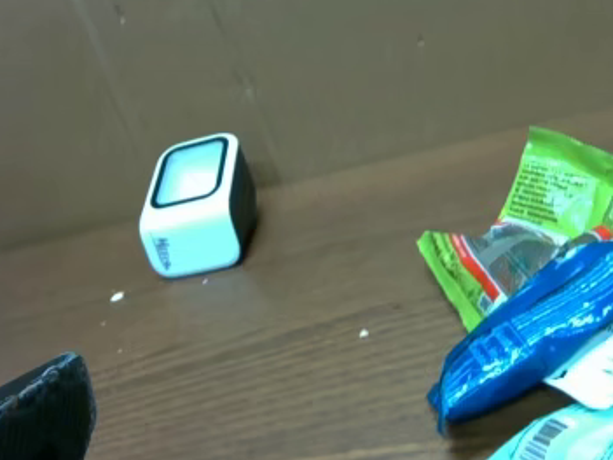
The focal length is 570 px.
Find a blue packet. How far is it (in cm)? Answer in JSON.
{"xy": [591, 287], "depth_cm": 28.8}
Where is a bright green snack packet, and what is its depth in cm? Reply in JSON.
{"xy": [587, 195], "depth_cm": 38.4}
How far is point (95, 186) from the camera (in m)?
0.680
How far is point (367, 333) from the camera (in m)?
0.388
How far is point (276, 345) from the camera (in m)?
0.404
